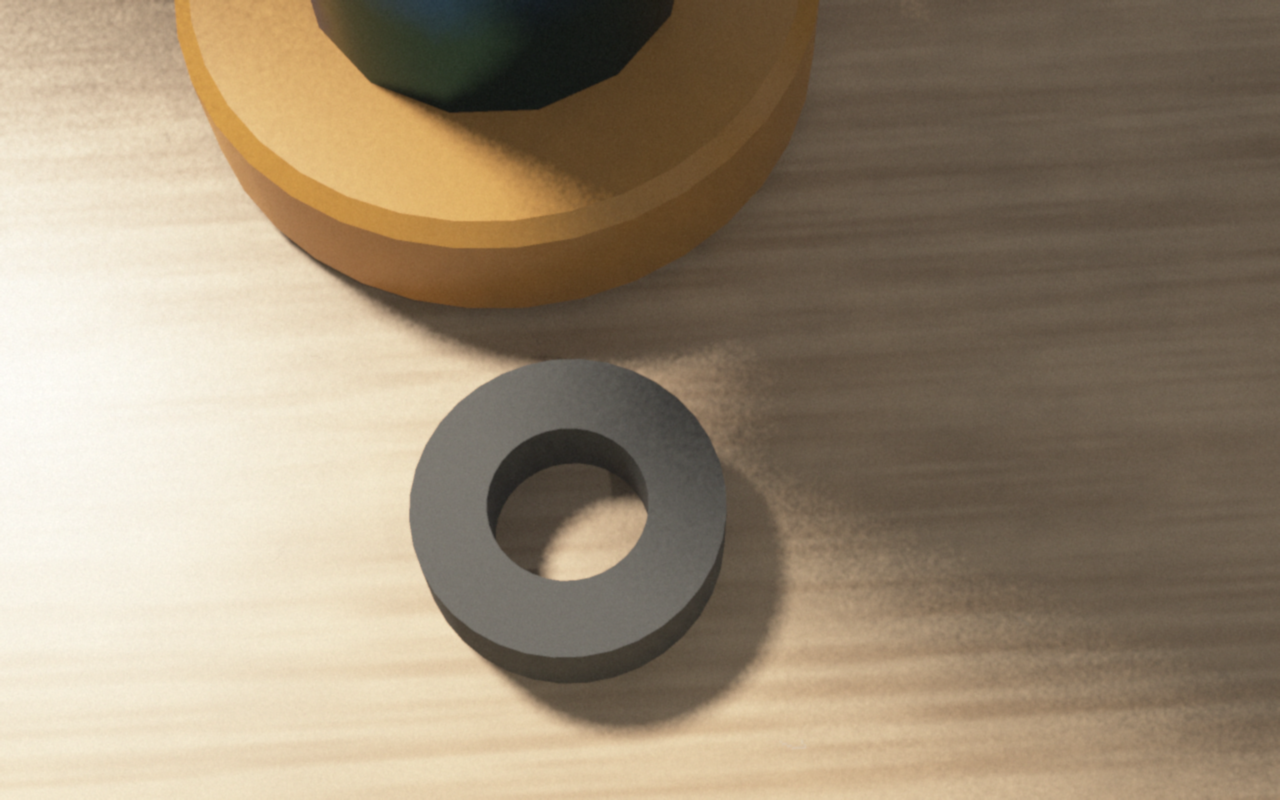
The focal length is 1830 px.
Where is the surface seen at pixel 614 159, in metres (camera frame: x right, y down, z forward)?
(-0.005, -0.049, 0.374)

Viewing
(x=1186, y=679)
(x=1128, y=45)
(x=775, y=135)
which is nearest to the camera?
(x=1186, y=679)

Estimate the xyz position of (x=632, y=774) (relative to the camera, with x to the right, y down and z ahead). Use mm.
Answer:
(-1, 73, 358)

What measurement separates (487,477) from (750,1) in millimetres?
116

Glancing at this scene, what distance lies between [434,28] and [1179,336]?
0.171 meters

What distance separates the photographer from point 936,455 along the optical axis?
1.259 feet

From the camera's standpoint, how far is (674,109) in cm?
37.8

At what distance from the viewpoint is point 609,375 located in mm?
372

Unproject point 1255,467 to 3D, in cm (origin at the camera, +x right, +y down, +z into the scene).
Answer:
(12.8, 1.4, 38.1)

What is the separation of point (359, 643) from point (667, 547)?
0.219ft

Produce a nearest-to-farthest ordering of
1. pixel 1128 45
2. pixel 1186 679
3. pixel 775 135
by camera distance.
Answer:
pixel 1186 679
pixel 775 135
pixel 1128 45

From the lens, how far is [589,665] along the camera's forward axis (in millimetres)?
355

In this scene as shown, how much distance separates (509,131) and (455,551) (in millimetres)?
88

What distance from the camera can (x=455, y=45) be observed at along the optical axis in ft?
1.173

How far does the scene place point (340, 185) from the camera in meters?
0.373

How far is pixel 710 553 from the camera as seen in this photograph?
1.168 ft

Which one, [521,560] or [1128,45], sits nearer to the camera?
[521,560]

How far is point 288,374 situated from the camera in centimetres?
39.5

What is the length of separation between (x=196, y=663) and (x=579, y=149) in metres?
0.130

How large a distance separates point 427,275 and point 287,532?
2.40 inches

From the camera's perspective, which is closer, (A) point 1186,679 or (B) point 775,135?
(A) point 1186,679

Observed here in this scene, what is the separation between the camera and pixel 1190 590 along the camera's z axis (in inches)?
14.59
